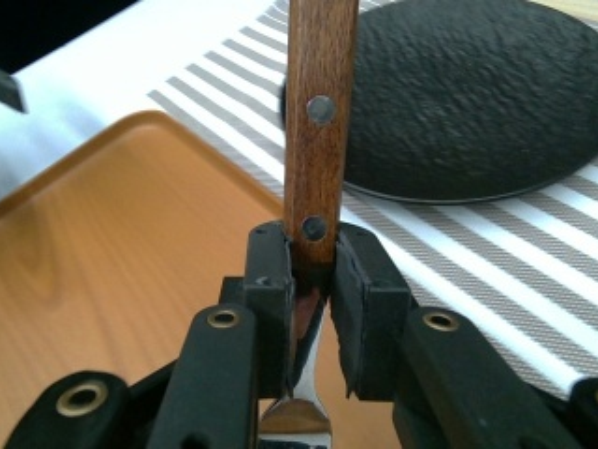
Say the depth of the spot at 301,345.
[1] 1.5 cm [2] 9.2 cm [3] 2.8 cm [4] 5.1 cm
2
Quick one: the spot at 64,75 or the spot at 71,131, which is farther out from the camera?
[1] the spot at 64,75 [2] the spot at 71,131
1
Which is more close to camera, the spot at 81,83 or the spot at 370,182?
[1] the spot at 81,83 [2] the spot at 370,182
2
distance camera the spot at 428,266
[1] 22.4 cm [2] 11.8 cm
1
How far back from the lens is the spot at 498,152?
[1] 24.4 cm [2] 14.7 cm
1
